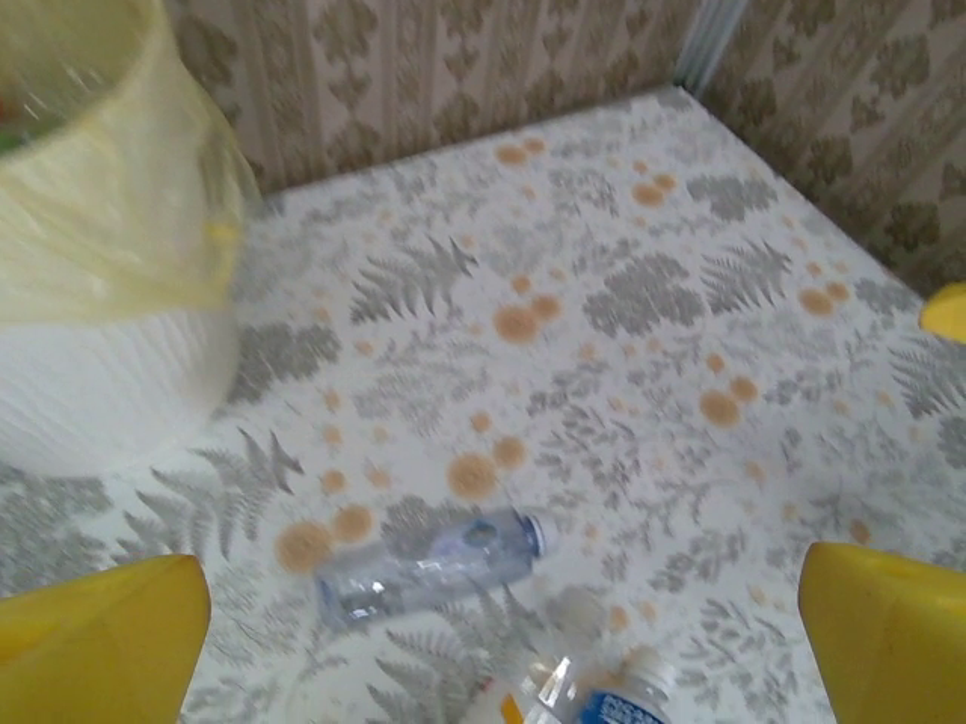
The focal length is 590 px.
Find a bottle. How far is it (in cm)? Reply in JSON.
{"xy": [367, 584], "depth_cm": 44.6}
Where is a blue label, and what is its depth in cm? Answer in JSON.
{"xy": [609, 702], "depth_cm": 38.2}
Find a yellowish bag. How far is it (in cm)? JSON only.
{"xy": [123, 207], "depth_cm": 28.6}
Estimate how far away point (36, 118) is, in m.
0.401
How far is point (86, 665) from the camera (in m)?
0.069
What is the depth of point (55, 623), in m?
0.071
